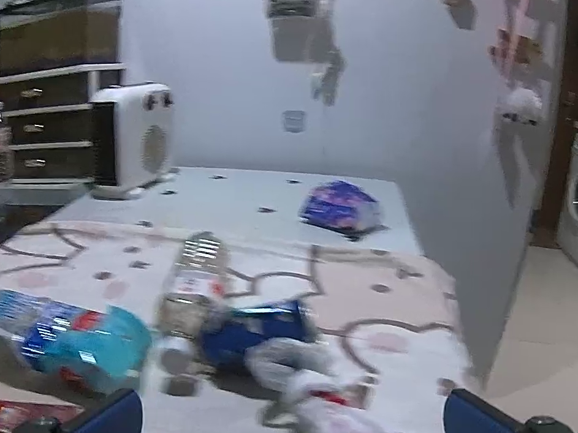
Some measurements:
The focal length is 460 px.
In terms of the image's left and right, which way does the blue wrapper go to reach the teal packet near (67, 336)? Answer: left
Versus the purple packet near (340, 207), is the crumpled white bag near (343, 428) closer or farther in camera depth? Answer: closer
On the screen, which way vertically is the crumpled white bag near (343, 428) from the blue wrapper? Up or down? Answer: down
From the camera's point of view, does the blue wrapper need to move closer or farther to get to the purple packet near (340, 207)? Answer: farther
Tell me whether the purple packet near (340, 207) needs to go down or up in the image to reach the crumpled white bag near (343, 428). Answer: down
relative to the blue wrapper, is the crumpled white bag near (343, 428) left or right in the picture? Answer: right
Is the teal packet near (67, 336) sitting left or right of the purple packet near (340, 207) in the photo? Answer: left
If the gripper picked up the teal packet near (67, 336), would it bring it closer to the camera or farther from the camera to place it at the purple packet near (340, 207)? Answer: farther
